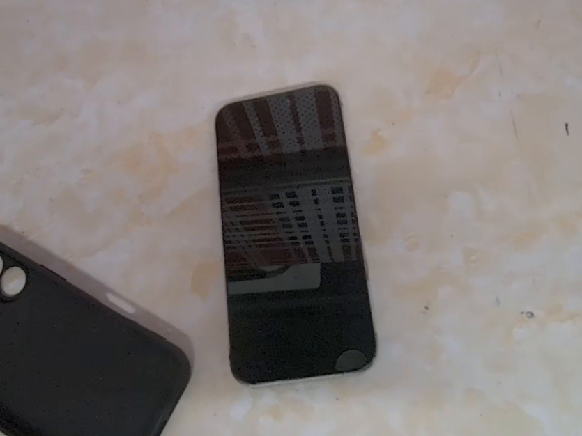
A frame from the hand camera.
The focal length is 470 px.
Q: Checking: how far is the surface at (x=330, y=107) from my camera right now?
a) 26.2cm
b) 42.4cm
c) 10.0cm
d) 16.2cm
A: a) 26.2cm
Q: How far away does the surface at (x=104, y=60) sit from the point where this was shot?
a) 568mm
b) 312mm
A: b) 312mm
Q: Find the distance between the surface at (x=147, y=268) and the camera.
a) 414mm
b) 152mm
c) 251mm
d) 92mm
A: c) 251mm
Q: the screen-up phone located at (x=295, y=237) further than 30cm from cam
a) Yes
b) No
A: b) No
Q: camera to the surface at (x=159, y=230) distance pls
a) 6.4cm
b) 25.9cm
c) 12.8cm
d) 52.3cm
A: b) 25.9cm
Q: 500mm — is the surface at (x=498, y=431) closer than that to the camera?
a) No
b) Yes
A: b) Yes
